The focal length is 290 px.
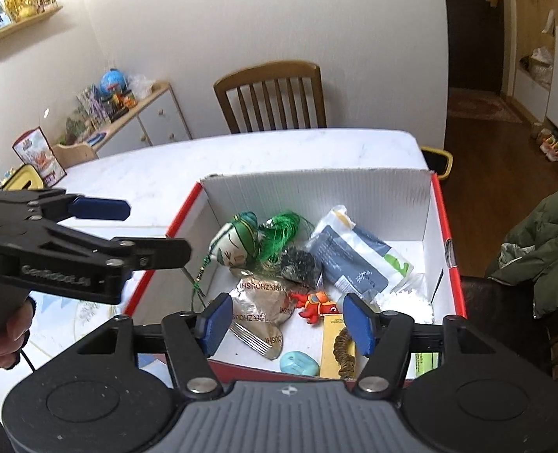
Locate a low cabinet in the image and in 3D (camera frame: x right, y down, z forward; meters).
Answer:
(147, 121), at (-0.588, -0.465, 1.147)

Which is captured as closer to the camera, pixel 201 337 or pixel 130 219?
pixel 201 337

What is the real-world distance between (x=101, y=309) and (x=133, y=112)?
3.254 ft

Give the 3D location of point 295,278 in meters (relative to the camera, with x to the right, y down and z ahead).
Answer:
(0.019, 0.057, 0.318)

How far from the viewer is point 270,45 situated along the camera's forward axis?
107.4 cm

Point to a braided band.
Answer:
(344, 350)

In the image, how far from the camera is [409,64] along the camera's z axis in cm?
99.8

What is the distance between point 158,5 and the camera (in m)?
0.97

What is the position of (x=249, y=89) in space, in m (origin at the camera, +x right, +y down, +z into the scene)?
(-0.128, -0.585, 1.152)

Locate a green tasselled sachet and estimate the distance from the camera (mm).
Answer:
[236,242], 326 mm

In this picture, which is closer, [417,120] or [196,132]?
[417,120]

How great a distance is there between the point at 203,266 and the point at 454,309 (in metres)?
0.26

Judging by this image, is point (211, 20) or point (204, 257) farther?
point (211, 20)

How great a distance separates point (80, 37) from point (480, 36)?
10.100 feet

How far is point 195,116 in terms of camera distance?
139.6cm

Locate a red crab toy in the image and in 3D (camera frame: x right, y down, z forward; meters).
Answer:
(315, 305), at (0.038, 0.083, 0.301)

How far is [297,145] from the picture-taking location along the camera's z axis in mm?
578

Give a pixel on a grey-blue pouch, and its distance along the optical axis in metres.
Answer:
(350,262), 0.300 metres

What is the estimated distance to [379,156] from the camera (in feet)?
1.62

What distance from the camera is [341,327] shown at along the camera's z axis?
0.26 meters

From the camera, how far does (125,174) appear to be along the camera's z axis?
27.48 inches

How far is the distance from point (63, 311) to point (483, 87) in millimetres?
3337
